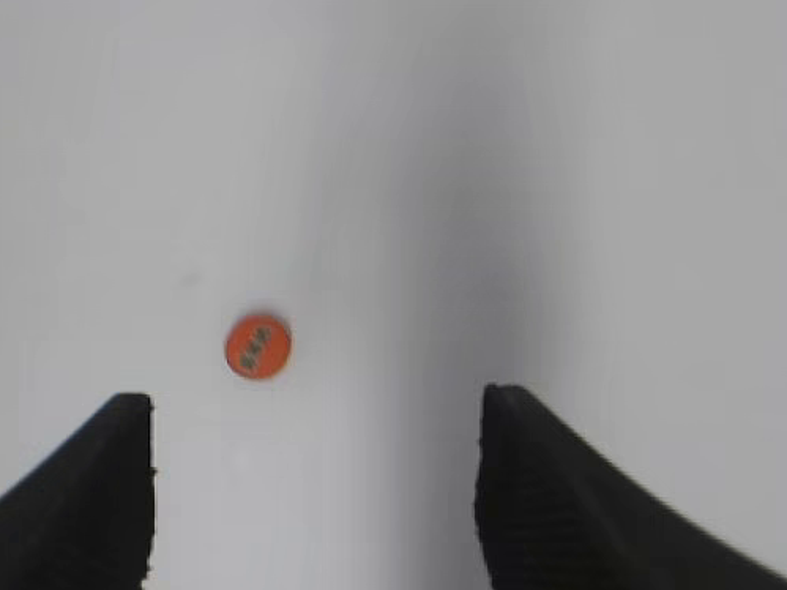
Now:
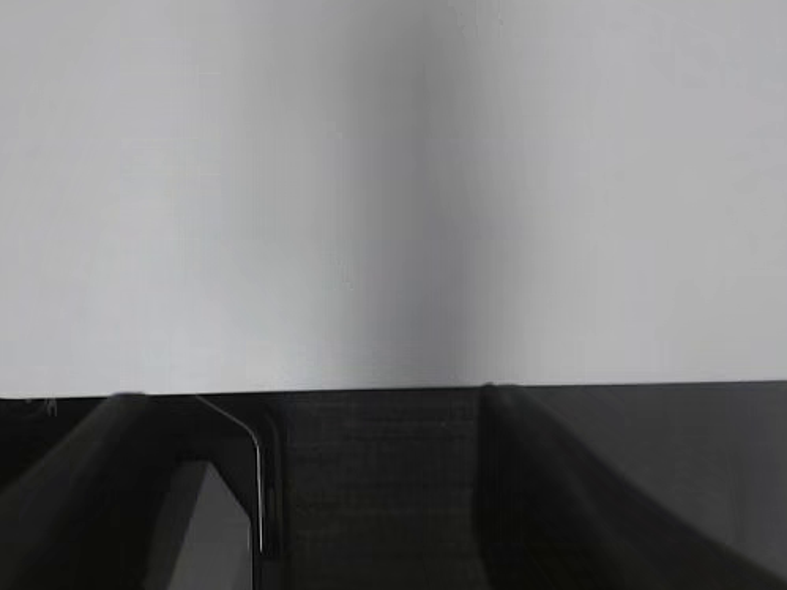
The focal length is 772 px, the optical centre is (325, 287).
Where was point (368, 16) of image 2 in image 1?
[434, 530]
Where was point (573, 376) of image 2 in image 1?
out of view
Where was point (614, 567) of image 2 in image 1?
on the gripper
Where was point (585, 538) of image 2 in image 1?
on the gripper
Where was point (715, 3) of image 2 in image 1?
[746, 538]
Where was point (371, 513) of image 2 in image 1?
out of view
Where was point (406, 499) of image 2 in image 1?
out of view
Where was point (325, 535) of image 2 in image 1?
out of view
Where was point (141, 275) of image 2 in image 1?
out of view
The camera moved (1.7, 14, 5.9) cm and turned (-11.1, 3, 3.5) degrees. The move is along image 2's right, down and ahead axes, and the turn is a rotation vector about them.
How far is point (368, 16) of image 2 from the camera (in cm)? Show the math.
Same point in image 1: (434, 530)
Lens distortion: small
Without the rotation = (434, 530) rotated by (11.1, -3, -3.5) degrees = (399, 367)
Shift in y = 367 - 16 = 351 px
Pixels from centre = 367 - 287 = 80 px
Depth = (focal length * move down - pixels from centre * move ahead) / shift = (772 * 14 - 80 * 5.9) / 351 = (10808 - 472) / 351 = 10336 / 351 = 29.4 cm
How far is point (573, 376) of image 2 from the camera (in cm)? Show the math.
Same point in image 1: out of view, so can't triangulate
Depth ≈ 32.5 cm
